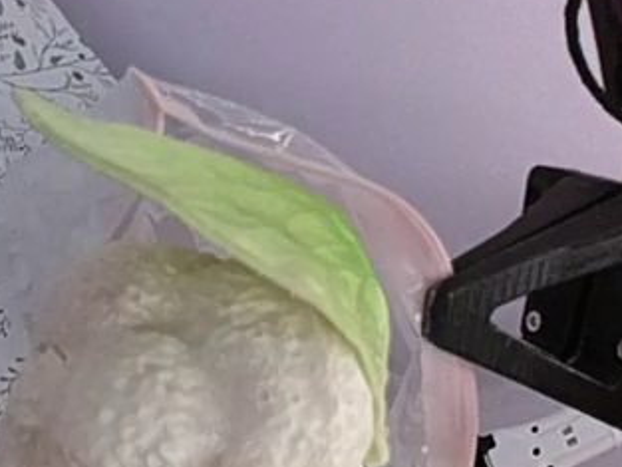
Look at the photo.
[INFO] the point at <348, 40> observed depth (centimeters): 69.1
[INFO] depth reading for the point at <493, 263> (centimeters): 16.2
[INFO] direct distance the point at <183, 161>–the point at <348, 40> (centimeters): 62.0
